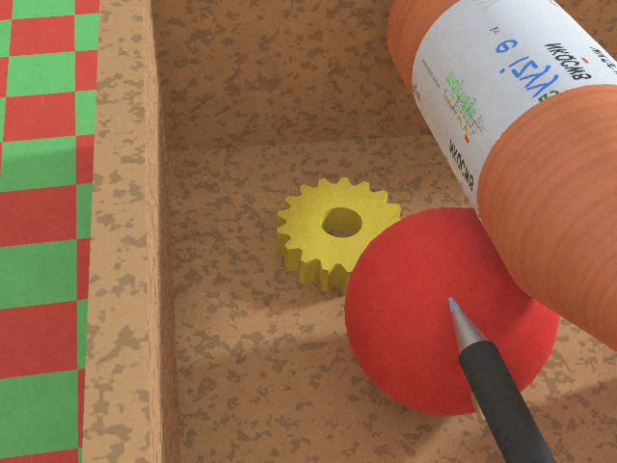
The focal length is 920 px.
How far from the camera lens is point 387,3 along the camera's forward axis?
366mm

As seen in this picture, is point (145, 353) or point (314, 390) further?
point (314, 390)

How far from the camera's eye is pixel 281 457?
0.308m

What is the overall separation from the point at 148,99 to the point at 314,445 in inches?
5.03

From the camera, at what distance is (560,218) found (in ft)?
0.740

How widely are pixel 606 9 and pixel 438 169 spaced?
0.097 m

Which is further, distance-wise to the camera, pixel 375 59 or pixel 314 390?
pixel 375 59

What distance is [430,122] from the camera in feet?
1.006

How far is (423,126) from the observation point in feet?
1.371

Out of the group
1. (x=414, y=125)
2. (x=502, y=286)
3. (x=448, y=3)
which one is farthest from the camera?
(x=414, y=125)

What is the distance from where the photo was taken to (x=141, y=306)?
202mm

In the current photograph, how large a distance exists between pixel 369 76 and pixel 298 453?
167 millimetres

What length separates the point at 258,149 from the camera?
1.351 feet

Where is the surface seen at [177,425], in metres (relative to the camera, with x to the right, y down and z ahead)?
(-0.043, 0.064, 0.303)

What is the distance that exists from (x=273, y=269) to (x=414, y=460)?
9.7 cm

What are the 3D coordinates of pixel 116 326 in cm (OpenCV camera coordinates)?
(-4.2, 2.1, 19.8)

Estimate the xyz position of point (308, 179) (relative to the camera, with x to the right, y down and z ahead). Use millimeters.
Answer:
(0, -22, 399)

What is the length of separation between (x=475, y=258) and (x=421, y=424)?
0.238 ft

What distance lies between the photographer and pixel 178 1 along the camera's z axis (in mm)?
353

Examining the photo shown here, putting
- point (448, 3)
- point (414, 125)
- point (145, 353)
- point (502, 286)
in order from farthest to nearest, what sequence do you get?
point (414, 125), point (448, 3), point (502, 286), point (145, 353)

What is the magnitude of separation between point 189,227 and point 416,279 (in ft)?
0.428

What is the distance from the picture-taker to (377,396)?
1.067ft

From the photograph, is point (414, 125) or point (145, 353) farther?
point (414, 125)
